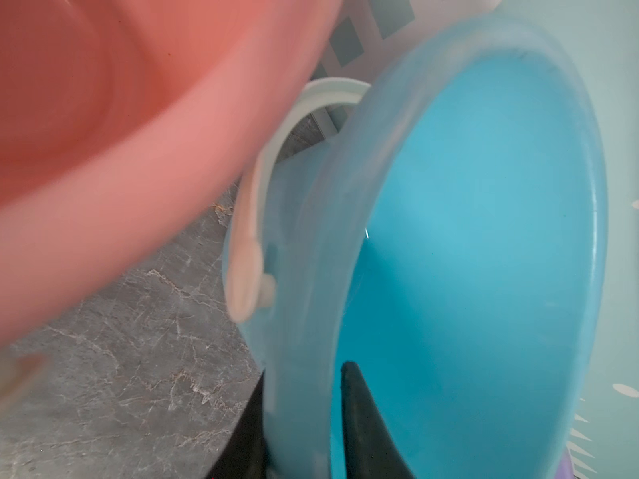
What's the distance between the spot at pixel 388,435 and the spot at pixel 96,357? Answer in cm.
19.9 cm
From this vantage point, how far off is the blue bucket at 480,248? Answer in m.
0.182 m
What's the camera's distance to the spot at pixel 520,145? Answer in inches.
5.4 in
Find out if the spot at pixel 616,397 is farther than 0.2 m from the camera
Yes
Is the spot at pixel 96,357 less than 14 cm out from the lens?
No
